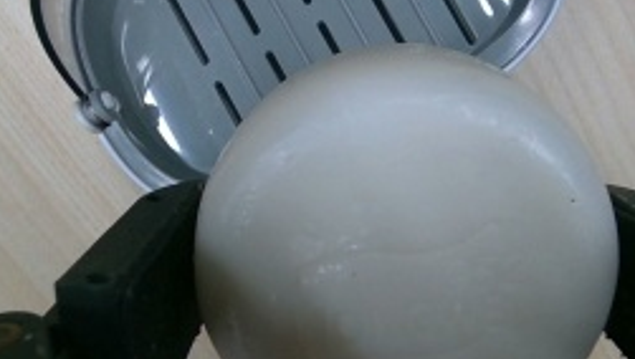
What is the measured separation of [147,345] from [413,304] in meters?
0.036

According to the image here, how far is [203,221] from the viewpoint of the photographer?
0.082 m

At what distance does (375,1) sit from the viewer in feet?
0.564

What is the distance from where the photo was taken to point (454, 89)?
0.240ft

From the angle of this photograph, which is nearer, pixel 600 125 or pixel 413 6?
pixel 413 6

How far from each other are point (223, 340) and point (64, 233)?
14.3cm

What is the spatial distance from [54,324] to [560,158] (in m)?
0.069

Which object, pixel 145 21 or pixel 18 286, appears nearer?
pixel 145 21

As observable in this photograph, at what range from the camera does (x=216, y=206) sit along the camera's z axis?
80 mm

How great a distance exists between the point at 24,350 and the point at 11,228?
0.160 m

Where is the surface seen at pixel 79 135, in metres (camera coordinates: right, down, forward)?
(-0.082, -0.015, 0.195)

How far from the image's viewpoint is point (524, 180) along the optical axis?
0.073 metres

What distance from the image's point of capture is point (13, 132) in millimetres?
195

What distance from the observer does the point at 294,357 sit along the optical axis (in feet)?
0.266

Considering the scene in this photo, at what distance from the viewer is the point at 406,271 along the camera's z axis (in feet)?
0.248

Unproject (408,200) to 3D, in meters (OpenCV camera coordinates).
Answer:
(0.012, 0.003, 0.073)

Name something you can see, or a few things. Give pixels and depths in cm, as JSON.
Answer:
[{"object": "round pale soap", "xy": [406, 238], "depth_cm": 7.4}]
